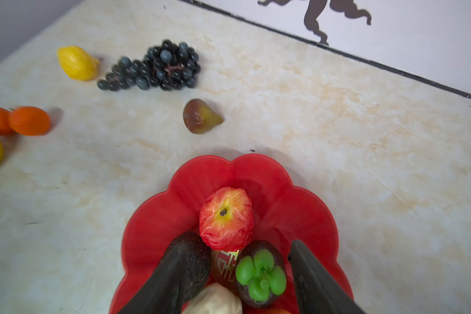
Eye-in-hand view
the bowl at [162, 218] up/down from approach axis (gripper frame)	down by 0.082 m
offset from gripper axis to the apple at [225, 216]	left by 0.016 m, down by 0.057 m
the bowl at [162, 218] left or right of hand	left
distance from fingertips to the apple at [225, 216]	0.101 m
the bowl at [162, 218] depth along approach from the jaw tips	0.101 m
